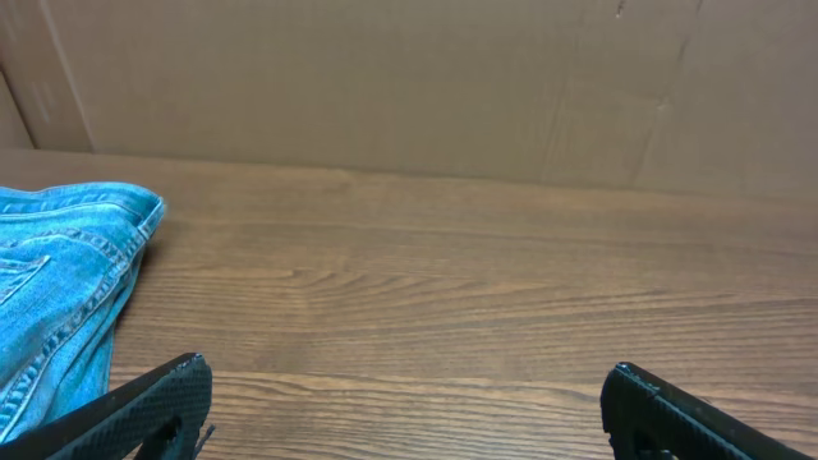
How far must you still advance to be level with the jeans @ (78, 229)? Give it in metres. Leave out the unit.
0.207
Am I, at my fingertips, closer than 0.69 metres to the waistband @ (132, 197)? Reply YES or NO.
YES
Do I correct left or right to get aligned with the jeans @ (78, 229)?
left
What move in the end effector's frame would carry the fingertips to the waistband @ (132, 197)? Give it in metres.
left 0.240, down 0.058, forward 0.260
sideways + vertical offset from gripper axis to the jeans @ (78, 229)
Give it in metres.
left 0.250, down 0.063
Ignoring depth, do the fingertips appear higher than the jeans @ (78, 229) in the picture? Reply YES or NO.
NO
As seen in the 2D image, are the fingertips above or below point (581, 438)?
above
